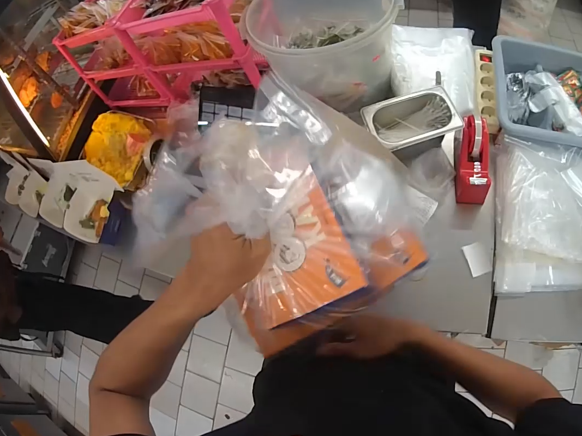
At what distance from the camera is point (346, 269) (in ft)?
0.979

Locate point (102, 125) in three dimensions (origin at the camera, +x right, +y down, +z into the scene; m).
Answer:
(-0.555, -0.243, 0.836)

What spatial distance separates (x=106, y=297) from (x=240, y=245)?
205.0 centimetres

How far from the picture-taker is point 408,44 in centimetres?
72.2

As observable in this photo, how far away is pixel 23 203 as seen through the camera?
100.2cm

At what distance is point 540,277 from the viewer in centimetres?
49.5

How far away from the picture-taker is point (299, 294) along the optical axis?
0.308 m

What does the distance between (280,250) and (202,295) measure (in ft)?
0.285

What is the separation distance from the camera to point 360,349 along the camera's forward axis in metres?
0.449

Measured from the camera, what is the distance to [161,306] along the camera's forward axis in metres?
0.313

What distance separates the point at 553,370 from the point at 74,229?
1875 mm

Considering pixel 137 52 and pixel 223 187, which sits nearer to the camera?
pixel 223 187

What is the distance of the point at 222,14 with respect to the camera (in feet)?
1.658

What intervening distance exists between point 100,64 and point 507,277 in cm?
122.3

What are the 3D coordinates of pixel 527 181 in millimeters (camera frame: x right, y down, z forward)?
(427, -53, 498)

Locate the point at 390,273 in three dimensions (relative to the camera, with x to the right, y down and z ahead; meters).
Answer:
(0.099, 0.058, 0.330)

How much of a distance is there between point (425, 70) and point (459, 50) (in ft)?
0.366

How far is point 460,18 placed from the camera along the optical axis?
143.6cm

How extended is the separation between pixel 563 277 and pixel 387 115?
48.1 centimetres
